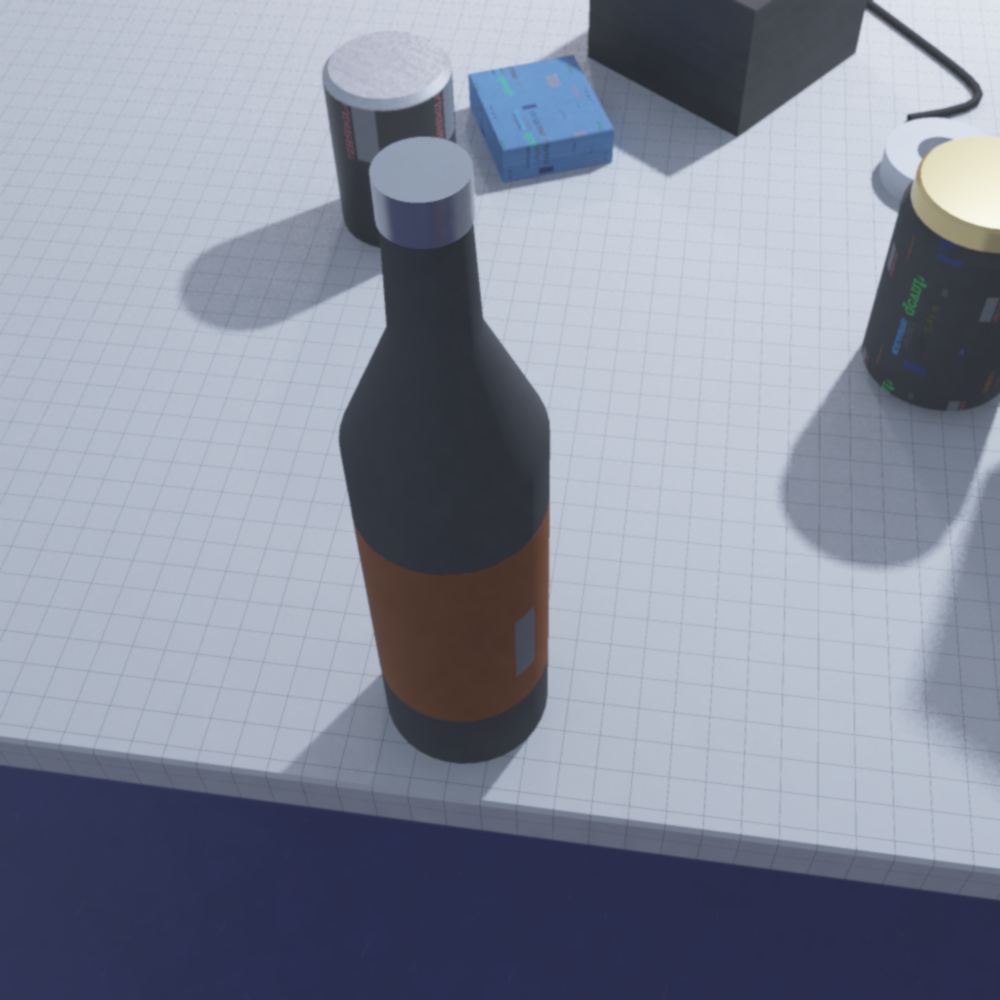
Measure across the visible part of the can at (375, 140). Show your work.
Actual size ≈ 7.3 cm
Opposite edges: (332, 147), (455, 128)
Size in pixels = sqrt((455 - 332)^2 + (147 - 128)^2) = 124 px
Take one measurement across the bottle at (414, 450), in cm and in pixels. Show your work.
Actual size ≈ 7.3 cm
Opposite edges: (340, 450), (549, 450)
Size in pixels = 549 - 340 = 209 px
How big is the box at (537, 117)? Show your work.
Actual size ≈ 7.9 cm
Opposite edges: (480, 129), (600, 106)
Size in pixels = sqrt((600 - 480)^2 + (129 - 106)^2) = 122 px
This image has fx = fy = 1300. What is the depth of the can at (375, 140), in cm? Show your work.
Depth = focal length * actual size / size in pixels = 1300 * 7.3 / 124 = 76.5 cm
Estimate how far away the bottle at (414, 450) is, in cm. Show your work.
Depth = focal length * actual size / size in pixels = 1300 * 7.3 / 209 = 45.4 cm
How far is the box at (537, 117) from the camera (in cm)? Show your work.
Depth = focal length * actual size / size in pixels = 1300 * 7.9 / 122 = 84.2 cm
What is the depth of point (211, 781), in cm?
60.3
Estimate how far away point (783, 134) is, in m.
0.87
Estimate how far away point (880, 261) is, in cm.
78.8
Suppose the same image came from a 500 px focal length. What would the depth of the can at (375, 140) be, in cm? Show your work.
Depth = focal length * actual size / size in pixels = 500 * 7.3 / 124 = 29.4 cm
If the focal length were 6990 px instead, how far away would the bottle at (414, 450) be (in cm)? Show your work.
Depth = focal length * actual size / size in pixels = 6990 * 7.3 / 209 = 244.1 cm
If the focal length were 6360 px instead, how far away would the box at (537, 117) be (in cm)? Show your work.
Depth = focal length * actual size / size in pixels = 6360 * 7.9 / 122 = 411.8 cm
